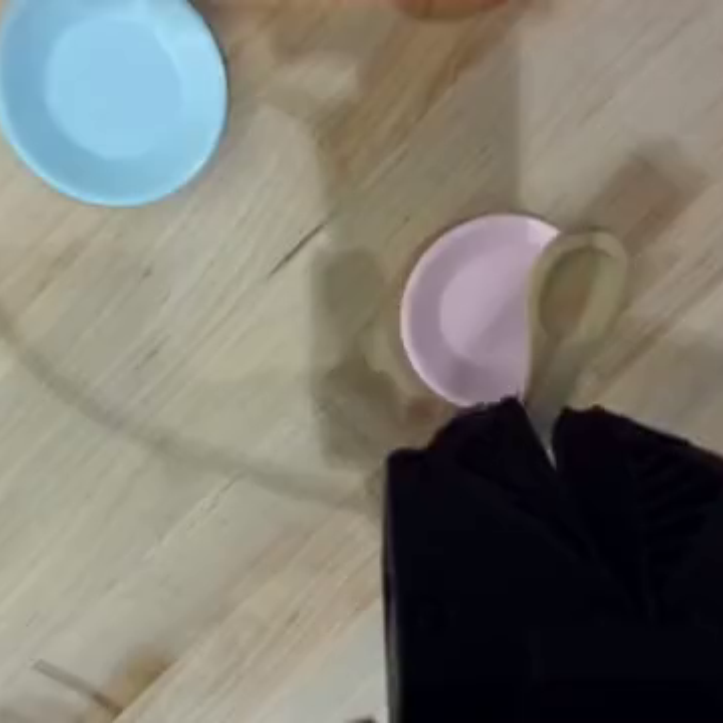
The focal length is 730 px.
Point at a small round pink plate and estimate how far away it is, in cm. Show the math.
Pixel: (466, 332)
Opposite edges: (450, 401), (492, 215)
Apparent size = sqrt((492 - 450)**2 + (401 - 215)**2) = 191 px
Real size ~ 7.5 cm
Depth = focal length * real size / apparent size = 730 * 7.5 / 191 = 28.7 cm
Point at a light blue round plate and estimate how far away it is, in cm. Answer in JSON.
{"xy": [109, 79], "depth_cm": 25.7}
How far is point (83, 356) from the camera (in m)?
0.286
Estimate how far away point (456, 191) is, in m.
0.284
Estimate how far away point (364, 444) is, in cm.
31.0
